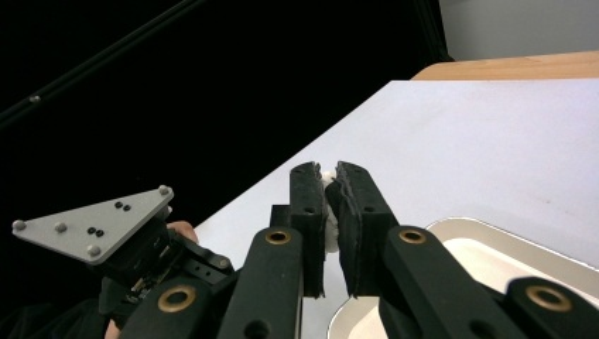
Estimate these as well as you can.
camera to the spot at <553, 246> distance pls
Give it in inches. Maybe 8.2 in.
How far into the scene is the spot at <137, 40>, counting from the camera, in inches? It's 37.7 in away.
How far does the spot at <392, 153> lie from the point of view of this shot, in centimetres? Somewhere near 40.2 cm.
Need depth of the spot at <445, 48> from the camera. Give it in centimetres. It's about 129.4 cm away.
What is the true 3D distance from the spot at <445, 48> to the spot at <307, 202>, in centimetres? ~145.7 cm
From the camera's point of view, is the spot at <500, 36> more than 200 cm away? no
